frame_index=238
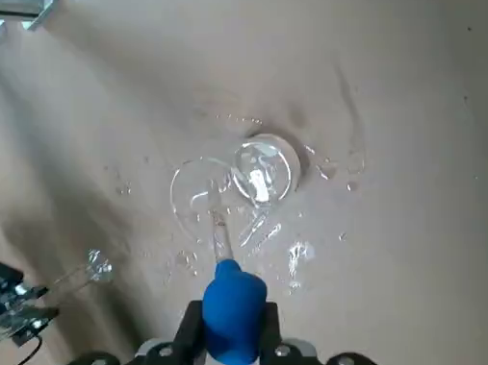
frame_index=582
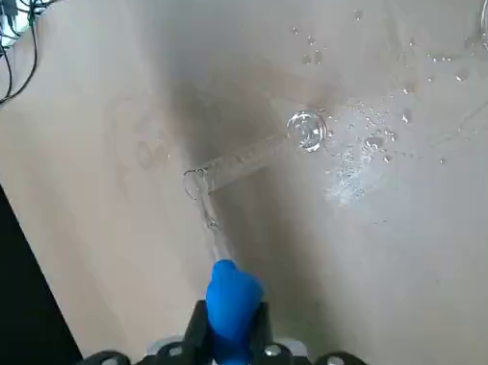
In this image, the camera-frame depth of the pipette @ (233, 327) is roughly 0.131 metres.
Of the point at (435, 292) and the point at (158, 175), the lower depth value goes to the point at (435, 292).
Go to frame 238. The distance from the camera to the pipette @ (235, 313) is 0.133 metres.
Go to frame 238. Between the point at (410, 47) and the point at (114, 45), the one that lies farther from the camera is the point at (114, 45).
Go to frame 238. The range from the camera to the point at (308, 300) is 0.465 metres.
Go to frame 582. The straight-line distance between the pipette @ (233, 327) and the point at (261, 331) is 0.013 metres.
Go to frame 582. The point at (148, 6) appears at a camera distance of 0.627 metres.
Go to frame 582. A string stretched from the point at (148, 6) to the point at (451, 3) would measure 0.460 metres.
